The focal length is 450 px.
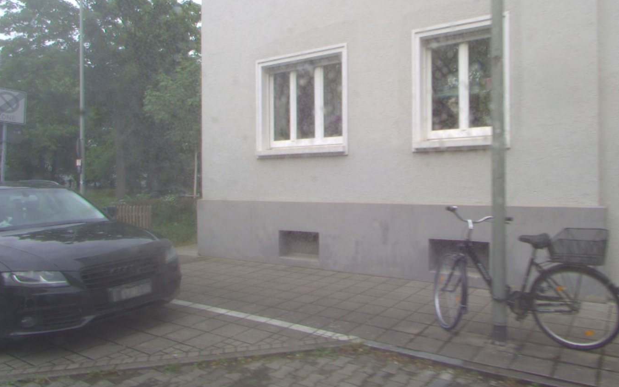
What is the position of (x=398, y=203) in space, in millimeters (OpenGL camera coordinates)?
(1248, -131, -6197)

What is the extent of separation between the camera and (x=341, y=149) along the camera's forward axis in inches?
265

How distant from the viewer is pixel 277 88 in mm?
8244

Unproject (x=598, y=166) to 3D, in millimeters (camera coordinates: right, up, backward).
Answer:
(3248, 283, -4751)

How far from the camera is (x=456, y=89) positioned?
6.29 m

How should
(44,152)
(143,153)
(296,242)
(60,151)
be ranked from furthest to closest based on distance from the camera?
(44,152), (60,151), (143,153), (296,242)

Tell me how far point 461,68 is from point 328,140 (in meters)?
2.34

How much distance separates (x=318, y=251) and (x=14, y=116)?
6263 millimetres

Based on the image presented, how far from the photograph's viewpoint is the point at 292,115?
7.66m

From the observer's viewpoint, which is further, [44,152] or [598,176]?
[44,152]

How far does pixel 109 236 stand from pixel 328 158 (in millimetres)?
3318

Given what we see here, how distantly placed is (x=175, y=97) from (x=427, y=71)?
498 inches

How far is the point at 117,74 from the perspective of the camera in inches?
954

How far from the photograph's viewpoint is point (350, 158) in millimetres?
6747

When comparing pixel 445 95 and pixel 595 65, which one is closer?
pixel 595 65

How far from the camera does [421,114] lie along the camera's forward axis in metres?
6.04

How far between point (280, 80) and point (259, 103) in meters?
0.72

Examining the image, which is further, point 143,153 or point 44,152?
point 44,152

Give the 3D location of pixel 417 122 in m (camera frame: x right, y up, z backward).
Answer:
(1.49, 0.93, -6.06)

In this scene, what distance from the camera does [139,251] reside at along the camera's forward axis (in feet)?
15.2

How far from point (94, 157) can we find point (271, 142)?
90.4ft

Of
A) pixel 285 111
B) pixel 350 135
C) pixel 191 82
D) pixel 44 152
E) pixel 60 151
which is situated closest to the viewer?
pixel 350 135

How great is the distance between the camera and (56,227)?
4975 millimetres
